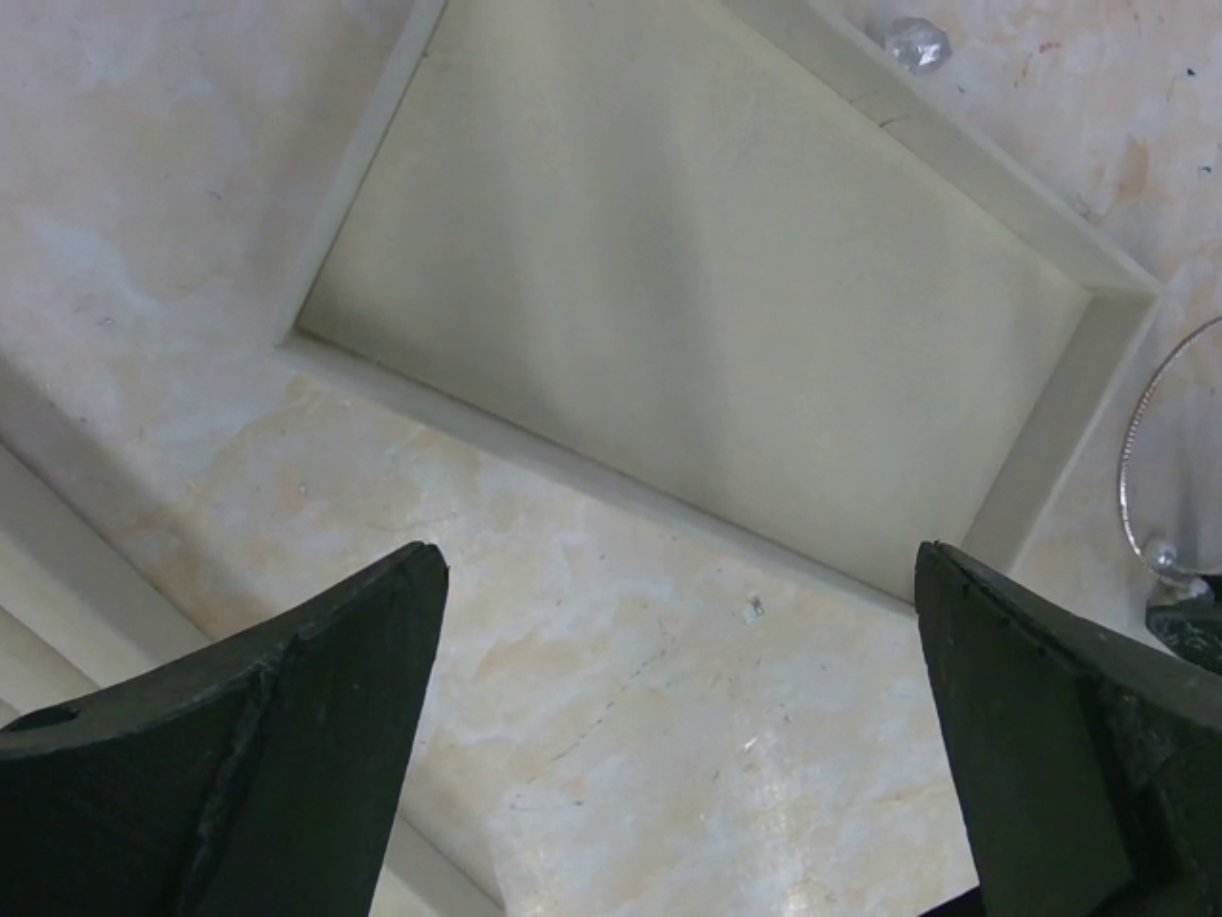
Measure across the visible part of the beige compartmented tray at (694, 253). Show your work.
Actual size ≈ 22.9 cm
Edges: (372, 105), (1097, 409)
Size in pixels = √((1097 − 372)² + (409 − 105)²) = 786 px
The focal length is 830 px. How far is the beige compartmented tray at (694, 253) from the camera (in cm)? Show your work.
Distance from the camera = focal length × actual size / size in pixels = 830 × 22.9 / 786 = 24.2 cm
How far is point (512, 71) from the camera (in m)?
0.202
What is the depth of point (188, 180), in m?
0.185
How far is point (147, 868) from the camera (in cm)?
6.6
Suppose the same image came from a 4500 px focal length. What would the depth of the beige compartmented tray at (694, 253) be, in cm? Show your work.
Distance from the camera = focal length × actual size / size in pixels = 4500 × 22.9 / 786 = 131.1 cm
